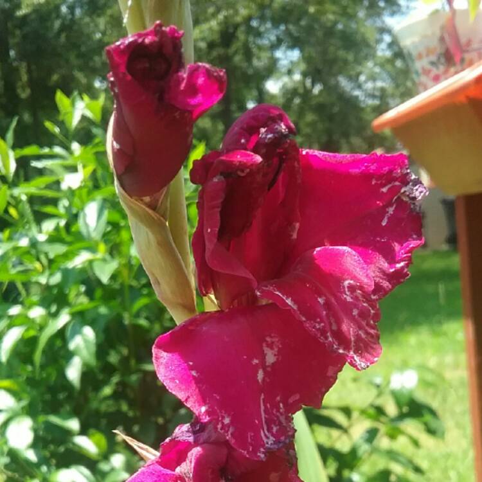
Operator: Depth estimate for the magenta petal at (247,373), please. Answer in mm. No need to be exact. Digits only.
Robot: 360
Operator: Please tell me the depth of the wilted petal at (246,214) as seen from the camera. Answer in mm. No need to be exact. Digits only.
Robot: 401
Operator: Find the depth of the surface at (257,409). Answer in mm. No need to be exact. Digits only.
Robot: 354
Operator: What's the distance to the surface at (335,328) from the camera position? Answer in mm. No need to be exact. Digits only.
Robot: 367
